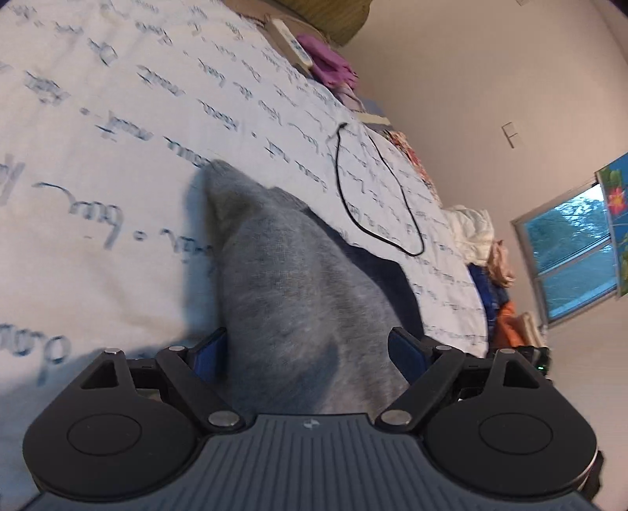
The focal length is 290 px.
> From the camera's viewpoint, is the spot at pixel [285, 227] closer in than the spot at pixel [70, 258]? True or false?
false
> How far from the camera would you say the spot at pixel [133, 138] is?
5.5 in
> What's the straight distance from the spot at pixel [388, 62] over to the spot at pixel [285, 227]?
78.2 in
